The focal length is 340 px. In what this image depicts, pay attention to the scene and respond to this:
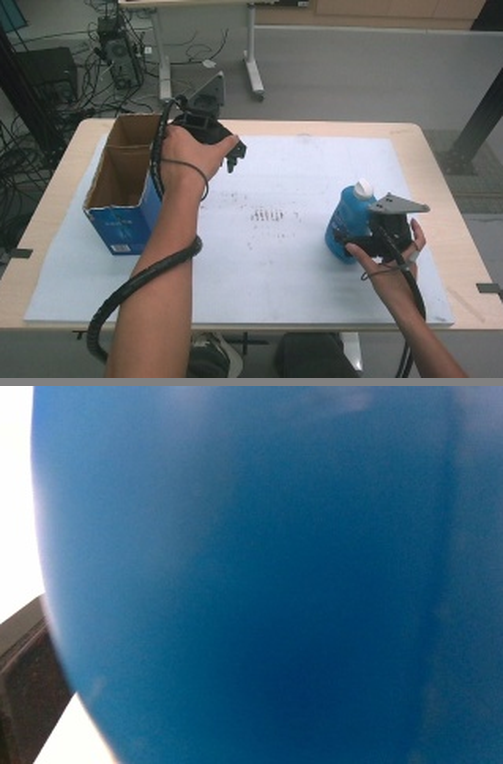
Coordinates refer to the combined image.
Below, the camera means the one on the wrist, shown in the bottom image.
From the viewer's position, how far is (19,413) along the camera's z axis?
0.301 meters

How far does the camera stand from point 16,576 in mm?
193

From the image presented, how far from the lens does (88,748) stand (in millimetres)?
144

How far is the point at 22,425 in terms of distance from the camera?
28.7 cm

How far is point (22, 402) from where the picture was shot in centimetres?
31.3

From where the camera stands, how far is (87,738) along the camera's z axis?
0.146 m

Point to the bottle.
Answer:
(280, 576)

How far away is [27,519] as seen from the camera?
0.220 meters
